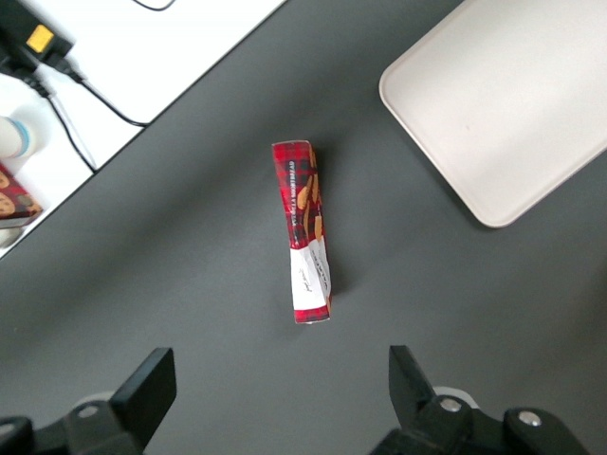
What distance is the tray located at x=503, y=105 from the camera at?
48.7 centimetres

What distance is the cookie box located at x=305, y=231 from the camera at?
42.9 centimetres

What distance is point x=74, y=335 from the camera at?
55.7 centimetres

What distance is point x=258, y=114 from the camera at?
50.8 centimetres

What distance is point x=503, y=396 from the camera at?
53.2 centimetres

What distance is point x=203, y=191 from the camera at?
52.4 centimetres

